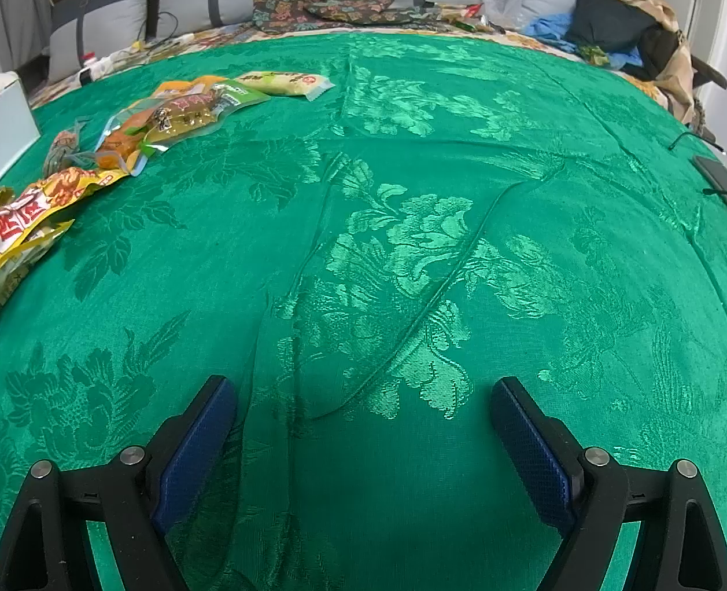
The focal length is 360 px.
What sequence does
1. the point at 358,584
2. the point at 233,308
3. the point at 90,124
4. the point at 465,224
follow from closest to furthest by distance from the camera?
the point at 358,584 → the point at 233,308 → the point at 465,224 → the point at 90,124

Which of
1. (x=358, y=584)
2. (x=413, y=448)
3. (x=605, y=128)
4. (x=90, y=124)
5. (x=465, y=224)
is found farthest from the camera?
(x=90, y=124)

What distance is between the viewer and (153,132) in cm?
21.6

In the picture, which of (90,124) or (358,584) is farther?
(90,124)

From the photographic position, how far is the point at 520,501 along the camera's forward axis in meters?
0.096

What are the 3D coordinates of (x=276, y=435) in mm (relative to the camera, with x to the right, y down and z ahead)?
(-29, 47, 112)

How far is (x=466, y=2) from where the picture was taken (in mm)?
855

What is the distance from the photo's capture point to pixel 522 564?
8.3cm

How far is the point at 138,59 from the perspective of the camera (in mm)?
753

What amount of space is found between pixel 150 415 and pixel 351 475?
78mm

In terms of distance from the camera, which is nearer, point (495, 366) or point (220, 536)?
point (220, 536)

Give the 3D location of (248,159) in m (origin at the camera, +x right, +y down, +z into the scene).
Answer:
(-0.074, -0.087, 0.210)

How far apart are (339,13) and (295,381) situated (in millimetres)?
1007

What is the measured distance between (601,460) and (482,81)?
0.353m

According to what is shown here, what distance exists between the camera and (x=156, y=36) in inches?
35.23

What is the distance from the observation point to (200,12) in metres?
0.845

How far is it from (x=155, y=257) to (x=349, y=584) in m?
0.167

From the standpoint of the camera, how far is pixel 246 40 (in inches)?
27.96

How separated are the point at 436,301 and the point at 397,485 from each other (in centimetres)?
7.4

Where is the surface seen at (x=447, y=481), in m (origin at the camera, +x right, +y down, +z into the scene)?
(0.027, 0.060, 0.103)

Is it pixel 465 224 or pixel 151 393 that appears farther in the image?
pixel 465 224

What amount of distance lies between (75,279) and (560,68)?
597 millimetres

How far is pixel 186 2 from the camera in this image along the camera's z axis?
815 millimetres
